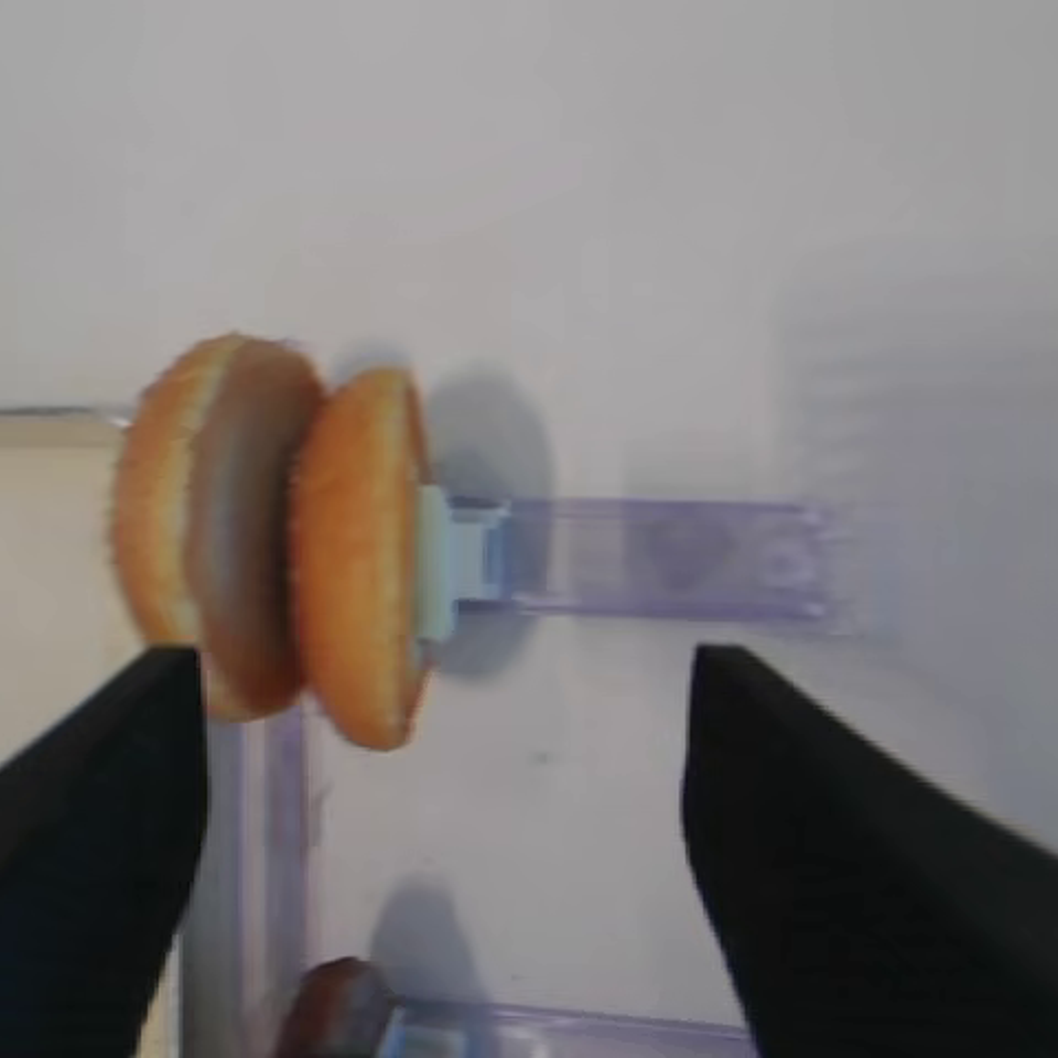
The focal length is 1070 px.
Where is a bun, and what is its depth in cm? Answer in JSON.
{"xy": [360, 472], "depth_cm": 22.6}
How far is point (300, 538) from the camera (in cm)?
23.3
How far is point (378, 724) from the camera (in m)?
0.236
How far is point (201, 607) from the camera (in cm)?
22.0
